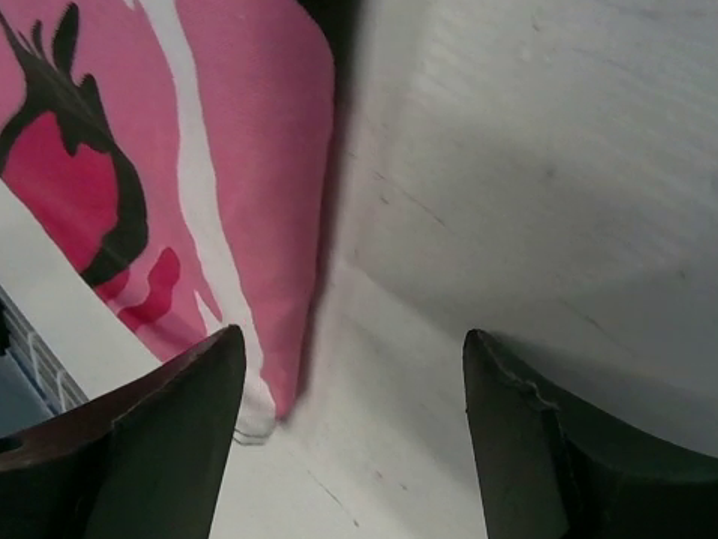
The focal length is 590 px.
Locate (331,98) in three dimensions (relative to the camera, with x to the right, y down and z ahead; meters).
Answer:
(-0.007, -0.041, 0.142)

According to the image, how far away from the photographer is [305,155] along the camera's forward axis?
0.147 meters

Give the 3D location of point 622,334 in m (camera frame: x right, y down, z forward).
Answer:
(0.054, 0.013, 0.118)

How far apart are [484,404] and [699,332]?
45 millimetres

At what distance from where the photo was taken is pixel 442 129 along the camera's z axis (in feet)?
0.435

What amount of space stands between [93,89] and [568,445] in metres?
0.190

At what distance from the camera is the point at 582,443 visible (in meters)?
0.077

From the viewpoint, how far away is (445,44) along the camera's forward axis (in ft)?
0.410

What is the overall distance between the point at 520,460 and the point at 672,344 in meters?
0.042

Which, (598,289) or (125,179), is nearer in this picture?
(598,289)

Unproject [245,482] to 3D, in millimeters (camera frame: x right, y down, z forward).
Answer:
(-54, 102, 279)

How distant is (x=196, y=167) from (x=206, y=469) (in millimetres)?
82

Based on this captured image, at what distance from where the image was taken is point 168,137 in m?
0.173

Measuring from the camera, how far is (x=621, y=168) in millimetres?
107

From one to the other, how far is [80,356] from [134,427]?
0.354 m

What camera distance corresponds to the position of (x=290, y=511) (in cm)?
25.6

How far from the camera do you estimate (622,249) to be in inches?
4.43

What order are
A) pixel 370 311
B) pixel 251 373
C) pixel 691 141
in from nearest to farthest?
pixel 691 141
pixel 370 311
pixel 251 373

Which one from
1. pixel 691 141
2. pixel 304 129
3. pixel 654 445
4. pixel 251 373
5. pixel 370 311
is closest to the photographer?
pixel 654 445

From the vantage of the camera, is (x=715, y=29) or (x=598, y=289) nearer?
(x=715, y=29)

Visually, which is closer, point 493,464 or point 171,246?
point 493,464

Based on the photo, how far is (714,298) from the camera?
0.103 metres

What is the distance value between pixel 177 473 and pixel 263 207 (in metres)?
0.074
